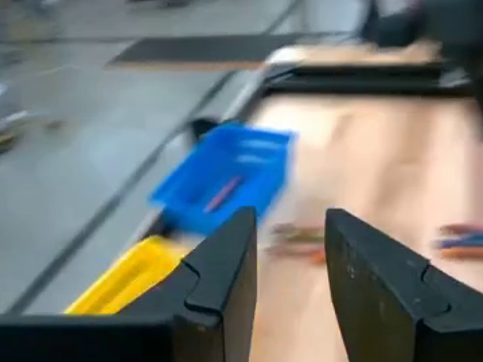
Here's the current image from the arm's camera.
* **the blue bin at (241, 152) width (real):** 0.16 m
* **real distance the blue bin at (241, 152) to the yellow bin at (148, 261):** 0.20 m
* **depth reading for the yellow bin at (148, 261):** 0.43 m
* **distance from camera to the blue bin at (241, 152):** 0.58 m
